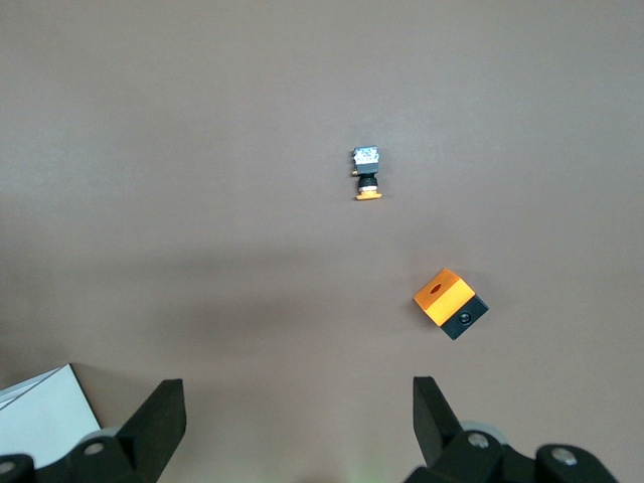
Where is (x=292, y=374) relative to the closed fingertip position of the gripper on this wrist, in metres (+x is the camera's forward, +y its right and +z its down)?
(0.494, -0.044, 0.163)

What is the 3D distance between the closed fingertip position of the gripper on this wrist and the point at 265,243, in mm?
472

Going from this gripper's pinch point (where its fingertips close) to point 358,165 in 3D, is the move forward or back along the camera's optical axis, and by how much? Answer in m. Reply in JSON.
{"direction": "forward", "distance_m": 0.416}

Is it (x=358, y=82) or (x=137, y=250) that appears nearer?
(x=358, y=82)

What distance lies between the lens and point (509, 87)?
1.928ft

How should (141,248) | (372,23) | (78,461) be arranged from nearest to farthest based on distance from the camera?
(78,461) → (372,23) → (141,248)

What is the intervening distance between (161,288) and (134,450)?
0.564 metres

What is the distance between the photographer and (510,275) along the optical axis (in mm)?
631

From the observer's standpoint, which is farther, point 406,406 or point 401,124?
point 406,406

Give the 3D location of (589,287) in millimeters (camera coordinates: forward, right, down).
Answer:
(633, 435, 73)

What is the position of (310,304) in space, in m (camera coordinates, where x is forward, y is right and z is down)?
(0.640, -0.023, 0.100)

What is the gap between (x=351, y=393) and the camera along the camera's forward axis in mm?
663

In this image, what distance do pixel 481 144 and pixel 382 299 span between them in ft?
0.947

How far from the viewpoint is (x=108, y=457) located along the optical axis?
0.100 metres

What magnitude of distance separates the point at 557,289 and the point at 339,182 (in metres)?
0.398

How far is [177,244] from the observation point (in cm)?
62.6

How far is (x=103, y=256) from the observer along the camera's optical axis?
62.9 cm

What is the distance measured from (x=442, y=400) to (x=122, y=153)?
62.5cm

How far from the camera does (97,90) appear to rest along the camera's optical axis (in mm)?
591

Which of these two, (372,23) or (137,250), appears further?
(137,250)

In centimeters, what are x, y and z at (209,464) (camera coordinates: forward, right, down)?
(68.4, -20.3, 39.2)

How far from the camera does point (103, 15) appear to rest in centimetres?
57.5

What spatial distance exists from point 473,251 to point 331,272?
0.231 metres

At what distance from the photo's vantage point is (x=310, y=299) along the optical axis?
0.639 m

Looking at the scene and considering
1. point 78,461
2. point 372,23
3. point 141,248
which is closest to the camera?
point 78,461

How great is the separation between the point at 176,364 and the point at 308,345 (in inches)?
8.90

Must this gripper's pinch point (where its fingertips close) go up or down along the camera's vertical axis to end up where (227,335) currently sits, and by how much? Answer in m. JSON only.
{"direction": "down", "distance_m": 0.094}
